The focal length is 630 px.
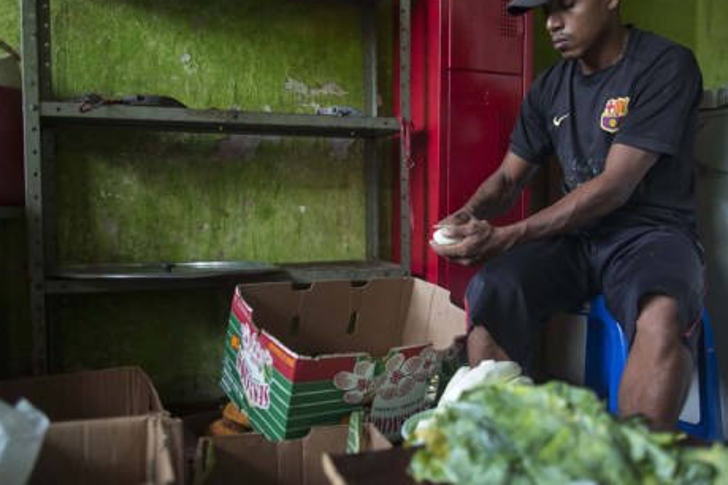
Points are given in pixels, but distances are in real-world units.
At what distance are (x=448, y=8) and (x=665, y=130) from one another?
0.83 meters

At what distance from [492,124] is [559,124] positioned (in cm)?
32

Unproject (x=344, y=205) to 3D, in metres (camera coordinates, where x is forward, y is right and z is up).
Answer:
(2.35, -0.07, 0.14)

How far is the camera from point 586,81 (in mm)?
1733

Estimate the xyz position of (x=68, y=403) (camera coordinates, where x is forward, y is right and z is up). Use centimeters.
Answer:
(167, -74, -41)

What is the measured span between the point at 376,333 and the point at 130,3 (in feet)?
4.38

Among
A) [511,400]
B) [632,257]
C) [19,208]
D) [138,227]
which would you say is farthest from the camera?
[138,227]

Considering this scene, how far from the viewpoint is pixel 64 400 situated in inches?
65.4

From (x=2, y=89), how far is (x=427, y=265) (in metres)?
1.34

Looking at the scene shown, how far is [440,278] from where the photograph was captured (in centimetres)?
205

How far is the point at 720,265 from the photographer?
1.76 m

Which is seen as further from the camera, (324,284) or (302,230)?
(302,230)

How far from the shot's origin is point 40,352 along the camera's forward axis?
180 centimetres

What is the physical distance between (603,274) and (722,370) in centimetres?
53

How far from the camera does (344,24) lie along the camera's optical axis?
7.63ft

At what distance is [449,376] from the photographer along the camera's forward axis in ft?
5.24

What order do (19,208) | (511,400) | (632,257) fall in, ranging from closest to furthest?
(511,400) < (632,257) < (19,208)

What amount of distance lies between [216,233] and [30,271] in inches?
24.1

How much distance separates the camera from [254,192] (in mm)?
2264

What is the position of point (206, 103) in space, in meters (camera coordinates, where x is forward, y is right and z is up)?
(2.21, -0.53, 0.47)

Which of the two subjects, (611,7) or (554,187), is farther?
(554,187)

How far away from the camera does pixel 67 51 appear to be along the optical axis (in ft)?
6.85

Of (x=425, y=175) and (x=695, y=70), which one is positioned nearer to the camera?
(x=695, y=70)
